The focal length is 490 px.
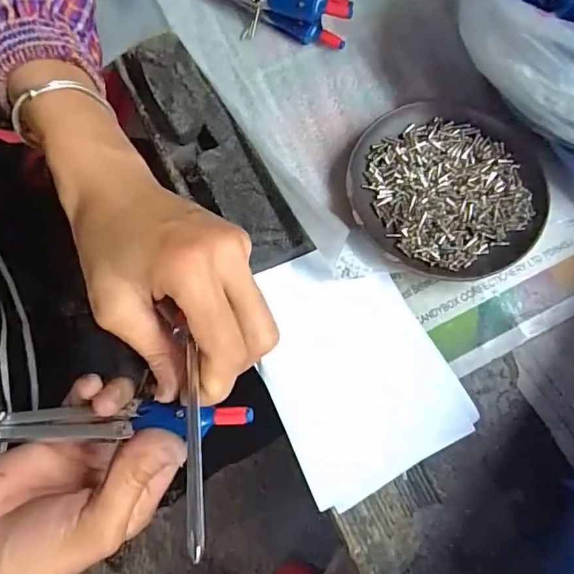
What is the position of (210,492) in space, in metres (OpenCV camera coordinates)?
(-0.129, 0.346, 0.864)

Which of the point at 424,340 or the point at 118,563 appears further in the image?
the point at 118,563

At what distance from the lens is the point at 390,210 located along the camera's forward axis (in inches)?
11.68

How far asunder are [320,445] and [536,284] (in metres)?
0.160

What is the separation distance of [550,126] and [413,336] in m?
0.143

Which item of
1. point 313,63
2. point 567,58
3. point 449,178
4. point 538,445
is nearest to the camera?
point 567,58

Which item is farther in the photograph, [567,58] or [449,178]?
[449,178]

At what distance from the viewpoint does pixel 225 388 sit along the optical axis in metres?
0.219

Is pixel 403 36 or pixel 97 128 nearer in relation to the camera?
pixel 97 128

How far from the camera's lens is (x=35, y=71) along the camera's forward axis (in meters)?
0.256

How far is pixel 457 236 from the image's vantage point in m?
0.290

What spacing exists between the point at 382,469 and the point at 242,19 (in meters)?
0.309

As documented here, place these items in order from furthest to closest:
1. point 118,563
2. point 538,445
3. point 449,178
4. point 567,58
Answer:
point 118,563 > point 449,178 > point 538,445 > point 567,58

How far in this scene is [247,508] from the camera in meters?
0.862

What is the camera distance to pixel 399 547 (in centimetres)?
26.1

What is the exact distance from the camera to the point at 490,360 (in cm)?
28.6

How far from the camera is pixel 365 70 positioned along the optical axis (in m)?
0.337

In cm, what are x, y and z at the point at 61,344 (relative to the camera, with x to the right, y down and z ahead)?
(-19.9, 5.0, 44.7)

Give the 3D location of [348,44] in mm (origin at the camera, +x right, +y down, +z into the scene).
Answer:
(44, -172, 338)

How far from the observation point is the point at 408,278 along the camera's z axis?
0.978 ft

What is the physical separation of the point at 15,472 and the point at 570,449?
0.931ft

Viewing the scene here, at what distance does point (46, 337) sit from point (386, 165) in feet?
1.089

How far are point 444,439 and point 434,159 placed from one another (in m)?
0.166
